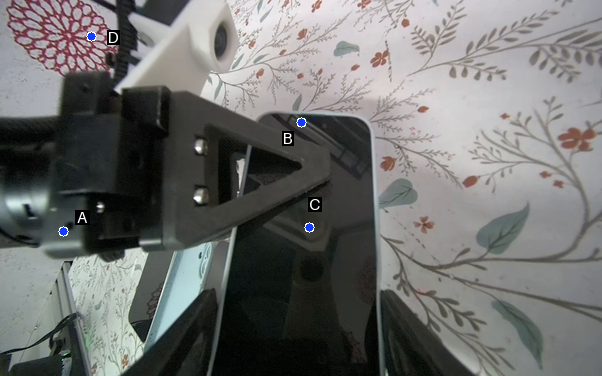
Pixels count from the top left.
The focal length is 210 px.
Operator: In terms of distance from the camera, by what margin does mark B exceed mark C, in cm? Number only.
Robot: 3.1
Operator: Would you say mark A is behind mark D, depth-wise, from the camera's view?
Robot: nope
